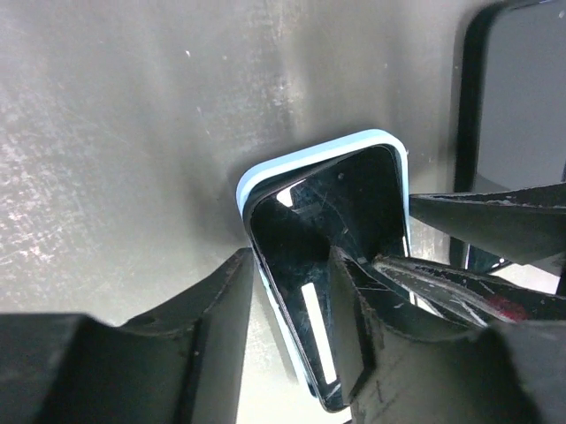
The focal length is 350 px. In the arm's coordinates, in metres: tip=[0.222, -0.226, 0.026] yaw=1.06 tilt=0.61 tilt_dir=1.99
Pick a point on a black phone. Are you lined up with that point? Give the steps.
Black phone: at (511, 123)
Spot straight below the gripper: (289, 257)
Gap right in the image ≈ 0.120 m
Gap up in the image ≈ 0.050 m
Image right, in the arm's axes = (cos(yaw), sin(yaw)) = (cos(1.06), sin(1.06)) = (0.489, 0.872)
Image up, in the arm's axes = (-sin(yaw), cos(yaw)) = (-0.872, 0.489)
Move = gap right · image right + gap up · image up = 0.120 · (0.489, 0.872) + 0.050 · (-0.872, 0.489) = (0.015, 0.129) m
New position = tip + move = (0.222, -0.226) + (0.015, 0.129) = (0.237, -0.097) m
Length of the move = √(0.015² + 0.129²) = 0.130 m
Lined up (within 0.02 m)? 0.130 ≥ 0.02, so no
